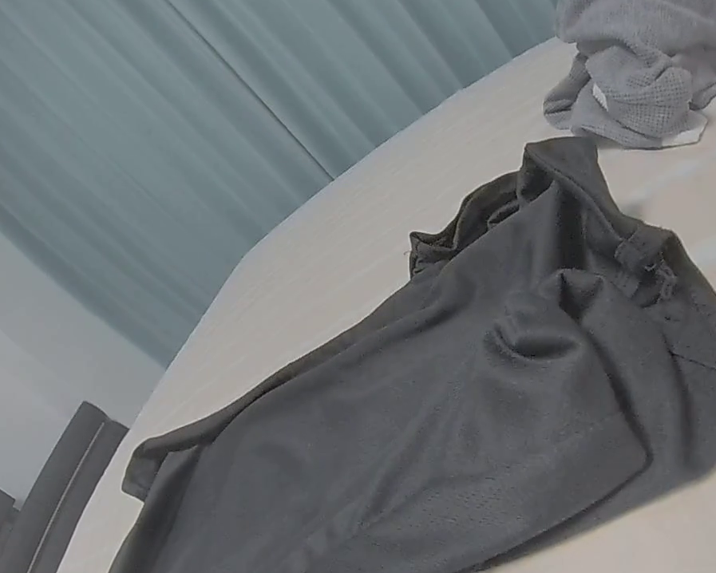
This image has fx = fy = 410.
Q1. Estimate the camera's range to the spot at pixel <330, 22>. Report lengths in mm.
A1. The depth is 1357 mm.

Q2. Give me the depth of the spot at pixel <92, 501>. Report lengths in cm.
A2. Its depth is about 73.5 cm.

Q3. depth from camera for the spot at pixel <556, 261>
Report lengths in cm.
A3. The camera is 17.8 cm from the spot at pixel <556, 261>.

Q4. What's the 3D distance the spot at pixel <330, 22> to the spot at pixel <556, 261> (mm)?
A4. They're about 1486 mm apart.

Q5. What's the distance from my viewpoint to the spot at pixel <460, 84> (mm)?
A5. I'd say 1378 mm.

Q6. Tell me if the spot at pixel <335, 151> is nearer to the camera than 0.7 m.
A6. No.

